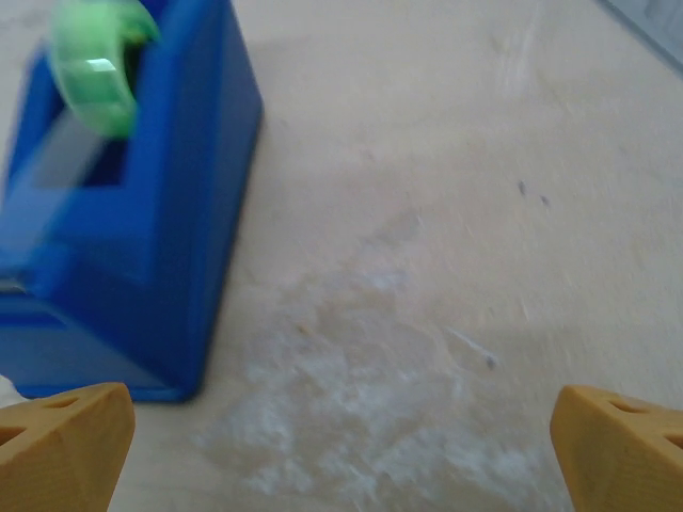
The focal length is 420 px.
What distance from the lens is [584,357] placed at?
0.137m

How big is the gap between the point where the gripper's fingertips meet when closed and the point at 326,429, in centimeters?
4.1

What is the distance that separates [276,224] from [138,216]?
6.6 cm

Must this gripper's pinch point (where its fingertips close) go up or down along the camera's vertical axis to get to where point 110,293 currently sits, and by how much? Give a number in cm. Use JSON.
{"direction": "up", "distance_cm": 2.6}

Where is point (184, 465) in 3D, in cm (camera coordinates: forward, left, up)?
(12.6, 4.9, -6.4)

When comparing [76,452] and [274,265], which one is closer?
[76,452]

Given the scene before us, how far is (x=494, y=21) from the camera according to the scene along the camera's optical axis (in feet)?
0.843

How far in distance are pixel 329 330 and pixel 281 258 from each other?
0.036 m

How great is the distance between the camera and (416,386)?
135mm

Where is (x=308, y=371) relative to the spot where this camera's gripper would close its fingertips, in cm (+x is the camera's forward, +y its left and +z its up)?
(4.7, 1.3, -0.4)

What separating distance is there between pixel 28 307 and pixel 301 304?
0.275ft

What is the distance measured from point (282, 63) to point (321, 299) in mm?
160

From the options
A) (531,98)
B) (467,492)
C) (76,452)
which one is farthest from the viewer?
(531,98)

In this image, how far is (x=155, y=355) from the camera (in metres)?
0.116

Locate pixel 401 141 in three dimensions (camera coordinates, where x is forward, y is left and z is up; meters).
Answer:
(0.200, -0.028, 0.055)

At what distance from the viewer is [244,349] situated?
0.478 feet

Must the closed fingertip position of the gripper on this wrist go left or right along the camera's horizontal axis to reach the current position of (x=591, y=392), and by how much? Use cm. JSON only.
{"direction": "right", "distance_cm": 5.1}

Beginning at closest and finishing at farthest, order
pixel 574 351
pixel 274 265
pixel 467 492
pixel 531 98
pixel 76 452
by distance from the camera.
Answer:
pixel 76 452
pixel 467 492
pixel 574 351
pixel 274 265
pixel 531 98

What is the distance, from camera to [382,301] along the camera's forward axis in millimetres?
153

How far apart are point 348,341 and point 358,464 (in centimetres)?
3.9

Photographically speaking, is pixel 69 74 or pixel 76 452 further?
pixel 69 74

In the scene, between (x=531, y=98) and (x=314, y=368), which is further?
(x=531, y=98)

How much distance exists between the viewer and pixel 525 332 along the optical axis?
143mm

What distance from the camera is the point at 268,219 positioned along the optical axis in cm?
17.7

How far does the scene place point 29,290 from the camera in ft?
0.283

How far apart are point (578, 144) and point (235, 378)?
0.592 ft

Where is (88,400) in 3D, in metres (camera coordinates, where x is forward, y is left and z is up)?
(0.082, 0.051, -0.029)
